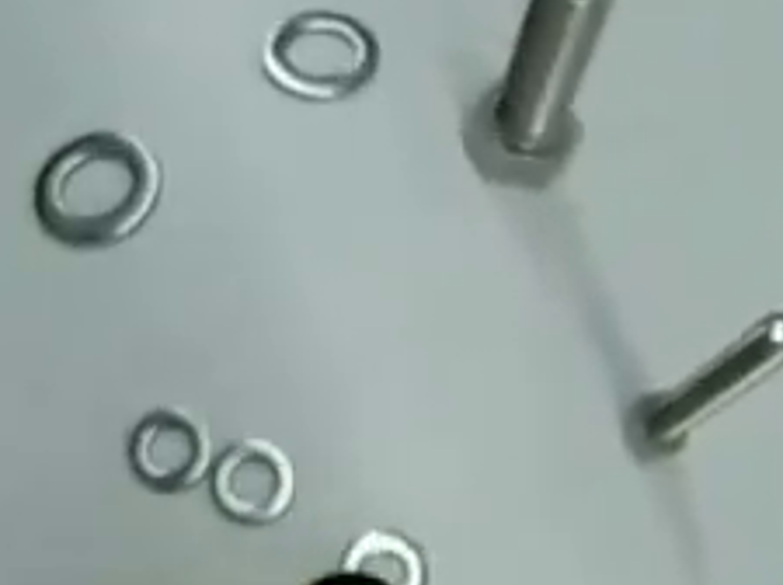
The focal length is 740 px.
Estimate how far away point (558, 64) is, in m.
0.16
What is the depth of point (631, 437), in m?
0.17
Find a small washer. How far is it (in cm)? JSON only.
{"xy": [314, 26], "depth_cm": 22.6}
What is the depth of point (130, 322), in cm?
18.1
